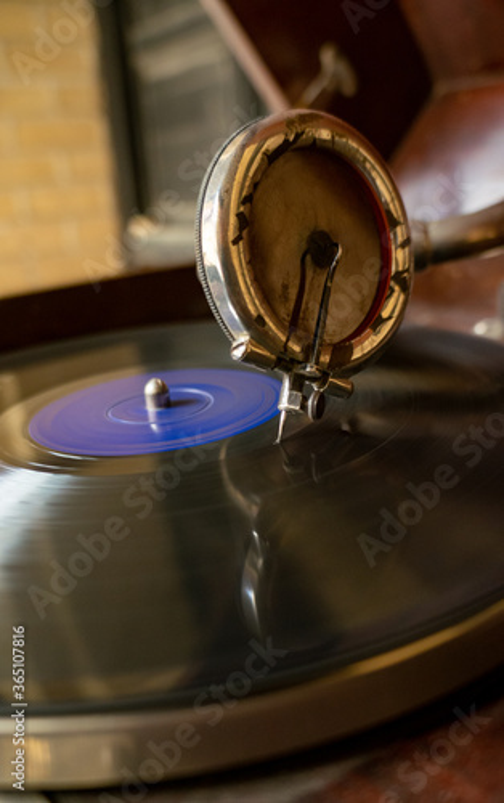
- I need to know which of the spot at (13,577) and the beige brick at (71,201) is farther from the camera. Tell me briefly.
- The beige brick at (71,201), I'd say.
- In three-dimensional space, how far apart are the beige brick at (71,201) and the spot at (13,577)? Tell me briefly.
- Straight line: 210.0 cm.
- Roughly how much farther back than the spot at (276,529) is the spot at (98,167)? Tell me briefly.
- By about 196.6 cm.
- Along the viewing direction, how far away is the spot at (344,689)? Tell me briefly.
- Its depth is about 102.8 cm.
- I'm wondering how far the spot at (276,529) is from the spot at (98,167). Tell me briefly.
- Close to 210.3 cm.
